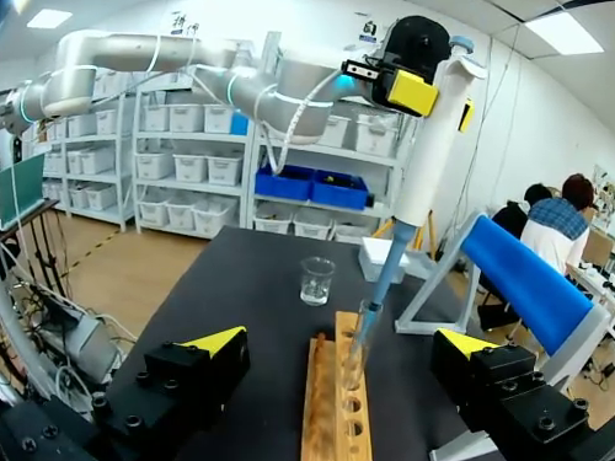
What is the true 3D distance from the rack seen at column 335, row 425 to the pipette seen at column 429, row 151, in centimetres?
26.7
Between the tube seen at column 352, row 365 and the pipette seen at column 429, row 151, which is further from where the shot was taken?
tube
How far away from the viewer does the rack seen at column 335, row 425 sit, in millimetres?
210
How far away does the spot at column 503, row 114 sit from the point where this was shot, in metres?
1.976
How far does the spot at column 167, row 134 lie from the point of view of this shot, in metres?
1.856
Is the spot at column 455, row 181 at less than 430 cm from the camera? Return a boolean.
True
